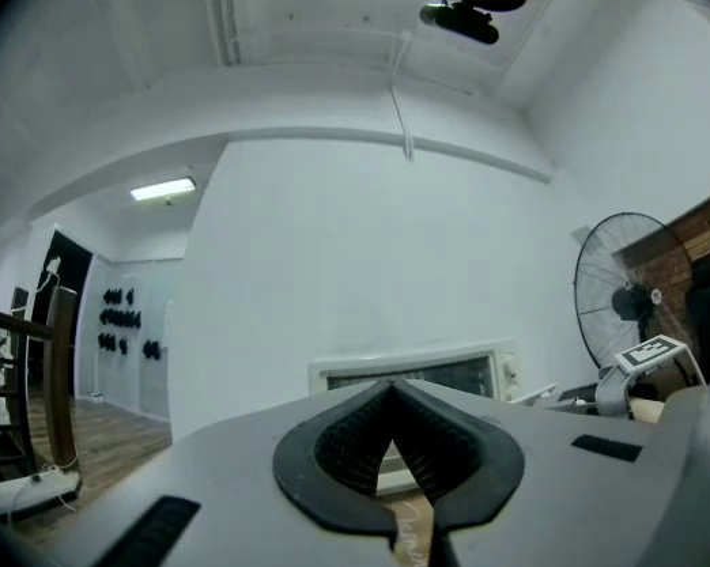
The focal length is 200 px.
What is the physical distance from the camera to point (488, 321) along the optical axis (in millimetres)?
748

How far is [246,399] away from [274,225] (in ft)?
2.14

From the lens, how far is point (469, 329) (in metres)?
0.73

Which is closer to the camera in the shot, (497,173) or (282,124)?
(282,124)

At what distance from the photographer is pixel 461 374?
1.139 ft

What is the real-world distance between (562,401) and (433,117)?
5.312ft

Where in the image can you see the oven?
(422, 375)

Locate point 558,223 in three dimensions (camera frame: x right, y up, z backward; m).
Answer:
(1.400, 0.422, -0.993)

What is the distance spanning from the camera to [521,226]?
0.93m

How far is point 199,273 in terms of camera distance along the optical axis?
2.402 feet

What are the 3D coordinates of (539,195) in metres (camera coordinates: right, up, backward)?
(1.305, 0.647, -1.058)

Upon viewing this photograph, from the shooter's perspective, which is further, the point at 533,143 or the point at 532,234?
the point at 533,143

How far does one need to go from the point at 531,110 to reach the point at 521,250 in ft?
6.04

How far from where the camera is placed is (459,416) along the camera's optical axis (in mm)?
65

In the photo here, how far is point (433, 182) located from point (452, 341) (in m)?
0.80

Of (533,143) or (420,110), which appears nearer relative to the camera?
(420,110)

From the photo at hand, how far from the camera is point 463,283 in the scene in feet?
2.61

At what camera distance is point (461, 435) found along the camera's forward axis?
0.06 m
